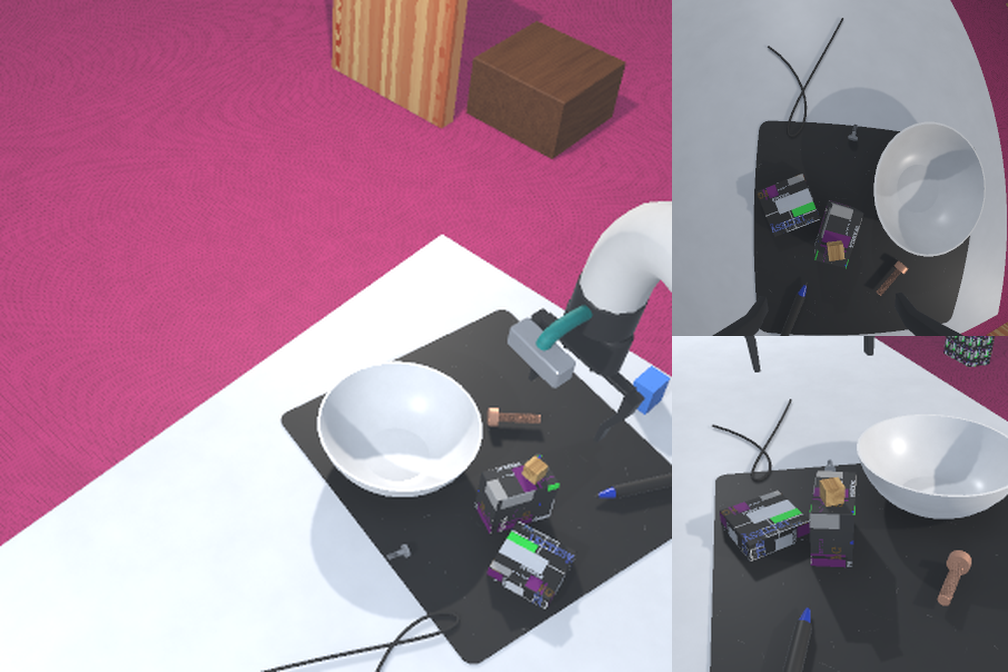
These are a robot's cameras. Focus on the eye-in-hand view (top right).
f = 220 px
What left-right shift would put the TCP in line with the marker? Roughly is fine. 6cm left
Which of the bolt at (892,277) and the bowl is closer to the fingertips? The bolt
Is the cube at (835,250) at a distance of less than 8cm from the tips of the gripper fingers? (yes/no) No
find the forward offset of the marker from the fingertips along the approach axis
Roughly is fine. 18cm
